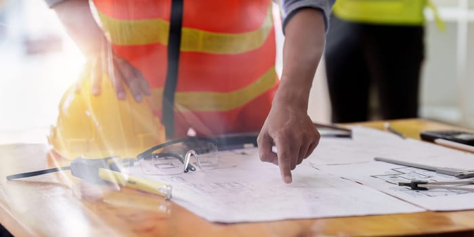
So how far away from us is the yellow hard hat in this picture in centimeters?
176
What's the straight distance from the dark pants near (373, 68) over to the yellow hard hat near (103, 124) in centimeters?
136
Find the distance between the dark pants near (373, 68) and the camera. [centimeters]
289
